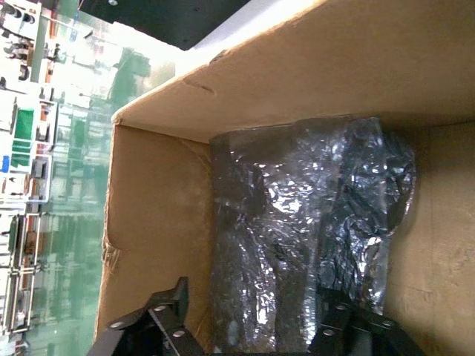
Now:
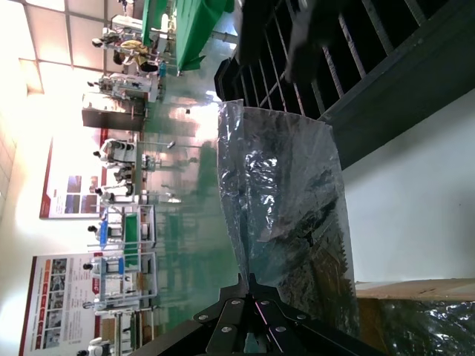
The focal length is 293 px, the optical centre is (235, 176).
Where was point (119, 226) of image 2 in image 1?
[9, 119]
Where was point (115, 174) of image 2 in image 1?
[5, 50]
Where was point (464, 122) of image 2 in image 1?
out of view
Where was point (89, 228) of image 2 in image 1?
out of view
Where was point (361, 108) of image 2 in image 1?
out of view
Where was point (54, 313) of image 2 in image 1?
out of view
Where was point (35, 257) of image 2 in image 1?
out of view
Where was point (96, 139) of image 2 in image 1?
out of view
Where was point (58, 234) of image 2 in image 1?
out of view
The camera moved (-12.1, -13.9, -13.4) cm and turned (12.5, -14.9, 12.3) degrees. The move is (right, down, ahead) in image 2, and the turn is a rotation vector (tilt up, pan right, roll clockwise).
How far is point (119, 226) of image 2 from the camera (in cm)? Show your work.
Same point in image 1: (9, 119)
Lens distortion: small
Corrected for the turn = (9, 119) rotated by (-12.5, 14.9, -12.3) degrees = (113, 222)
Disparity in x = 113 - 119 = -6 px, too small to triangulate
Depth by eye ≈ 632.0 cm
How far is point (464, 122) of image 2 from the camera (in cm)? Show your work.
Same point in image 1: out of view, so can't triangulate
Depth by eye ≈ 36.1 cm
